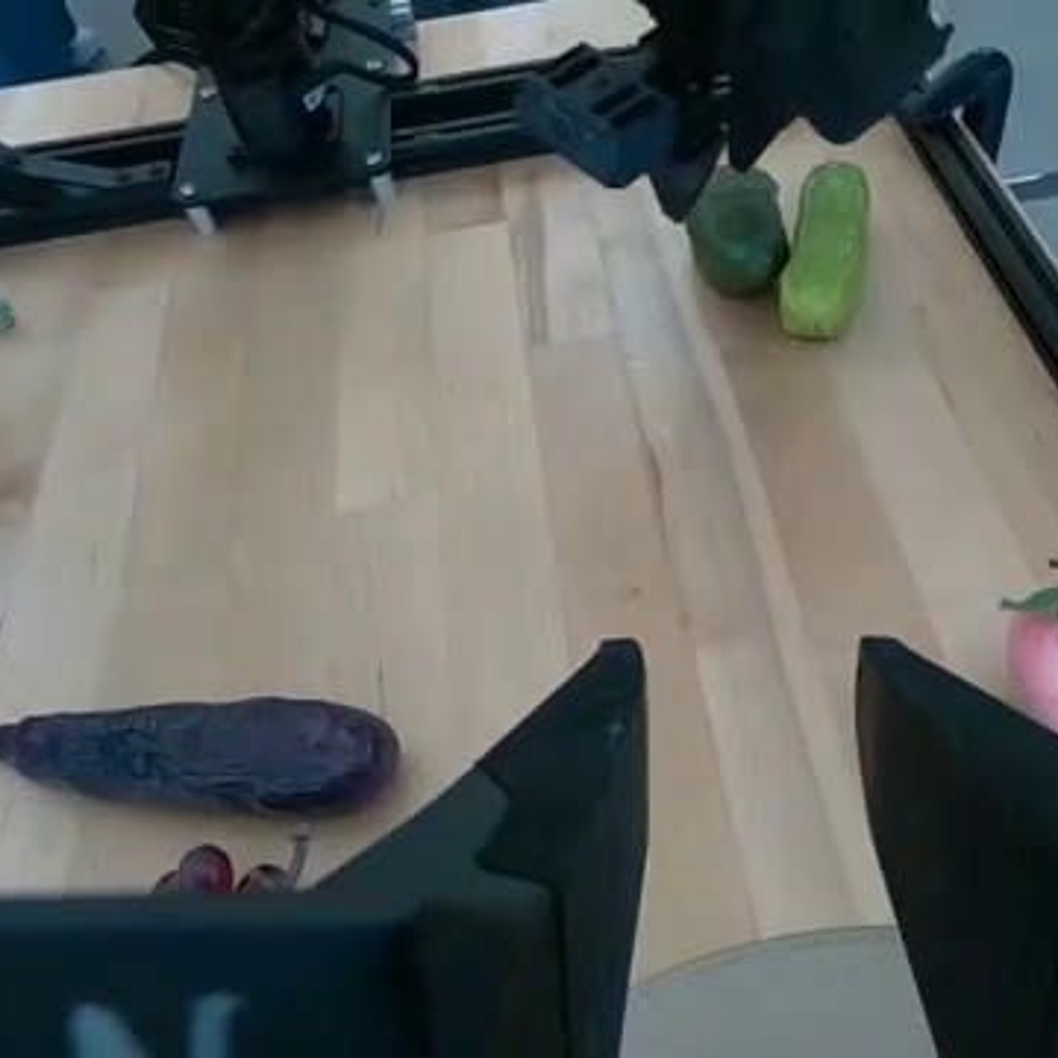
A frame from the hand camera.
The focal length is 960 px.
**Question:** To carry the green leaf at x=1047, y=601 over to the cucumber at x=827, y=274, should the arm head toward the right side of the frame?
**Answer:** no

**Question:** Would a gripper nudging the cucumber straight to the image's vertical midline push it left or right?
**Answer:** left

**Question:** Which of the green leaf or the cucumber would a wiper moving upward from the image's bottom border reach sooner?
**Answer:** the green leaf

